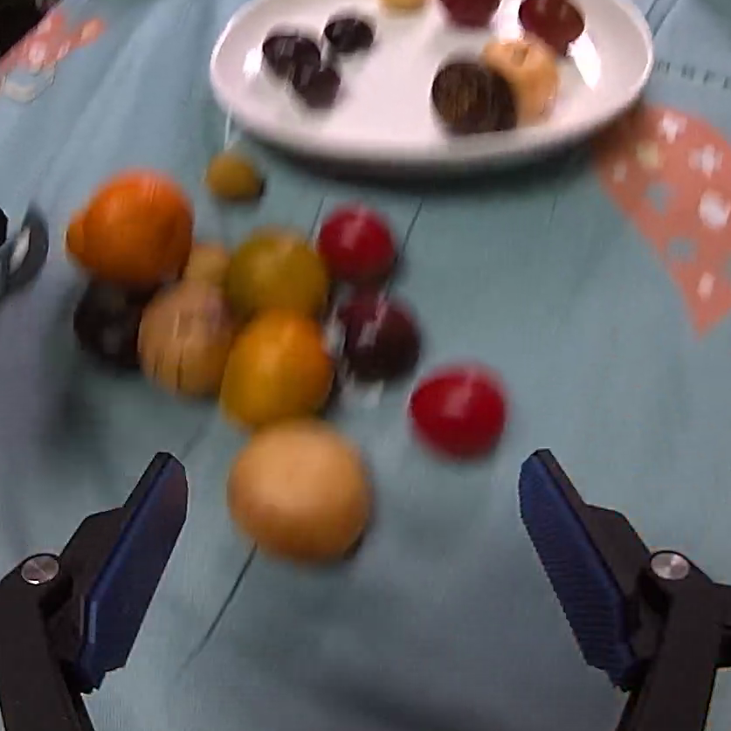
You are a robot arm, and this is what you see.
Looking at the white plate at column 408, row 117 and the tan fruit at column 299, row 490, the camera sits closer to the tan fruit.
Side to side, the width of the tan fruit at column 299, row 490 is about forty-five millimetres.
